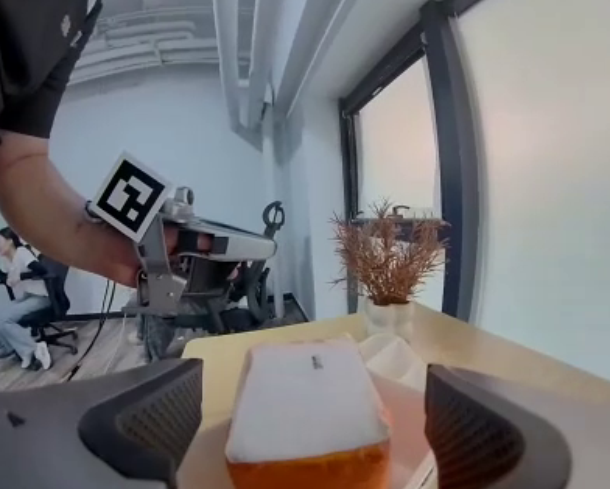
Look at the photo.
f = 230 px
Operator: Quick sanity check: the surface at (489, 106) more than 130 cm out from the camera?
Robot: No.
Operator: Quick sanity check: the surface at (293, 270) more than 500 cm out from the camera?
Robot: No.
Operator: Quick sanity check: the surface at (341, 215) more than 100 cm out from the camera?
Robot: Yes.
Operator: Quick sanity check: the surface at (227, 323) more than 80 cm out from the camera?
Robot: Yes.
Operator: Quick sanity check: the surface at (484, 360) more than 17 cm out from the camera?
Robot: Yes.
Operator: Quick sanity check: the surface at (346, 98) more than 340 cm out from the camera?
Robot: No.
